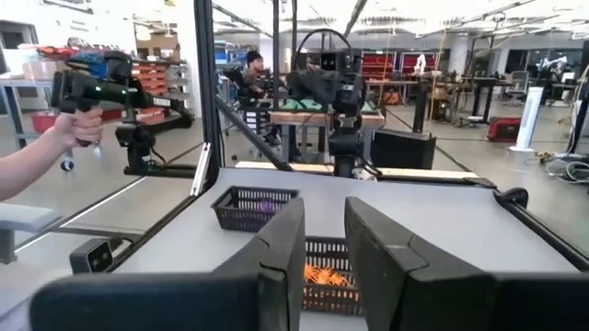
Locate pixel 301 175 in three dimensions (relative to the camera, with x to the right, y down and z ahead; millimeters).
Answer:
(19, 32, 793)

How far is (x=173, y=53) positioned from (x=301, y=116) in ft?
12.492

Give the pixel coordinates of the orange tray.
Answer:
(322,277)

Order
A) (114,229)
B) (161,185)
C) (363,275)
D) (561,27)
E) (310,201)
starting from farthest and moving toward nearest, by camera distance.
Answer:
(561,27), (161,185), (114,229), (310,201), (363,275)

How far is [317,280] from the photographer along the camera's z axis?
418 mm

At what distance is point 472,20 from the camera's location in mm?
4261

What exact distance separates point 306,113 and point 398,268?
1.970 m

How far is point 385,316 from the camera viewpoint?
7.2cm

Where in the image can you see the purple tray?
(253, 207)

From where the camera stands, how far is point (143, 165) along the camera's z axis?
85.9 cm

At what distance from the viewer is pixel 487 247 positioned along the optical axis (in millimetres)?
509

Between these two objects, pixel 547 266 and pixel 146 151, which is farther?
pixel 146 151

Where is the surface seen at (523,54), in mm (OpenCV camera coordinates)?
(3334, -1578, 4312)

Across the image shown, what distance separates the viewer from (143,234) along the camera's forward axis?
54.2 centimetres

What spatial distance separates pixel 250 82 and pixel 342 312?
6.818 ft

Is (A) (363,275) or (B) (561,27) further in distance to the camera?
(B) (561,27)

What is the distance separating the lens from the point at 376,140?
2.627 m

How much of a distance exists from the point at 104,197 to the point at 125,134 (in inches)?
87.01

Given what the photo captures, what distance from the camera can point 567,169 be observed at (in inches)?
119.25
